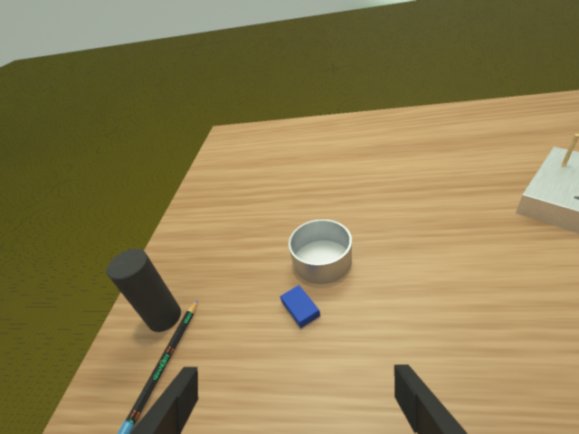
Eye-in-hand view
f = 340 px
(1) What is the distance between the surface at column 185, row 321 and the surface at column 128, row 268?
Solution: Around 3.1in.
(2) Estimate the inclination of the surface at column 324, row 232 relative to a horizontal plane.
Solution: Around 89°.
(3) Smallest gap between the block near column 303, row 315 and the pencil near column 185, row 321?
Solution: Around 3.3in.
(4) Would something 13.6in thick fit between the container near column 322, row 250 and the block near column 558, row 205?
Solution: No.
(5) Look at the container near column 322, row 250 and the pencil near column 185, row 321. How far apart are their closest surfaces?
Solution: Around 4.0in.
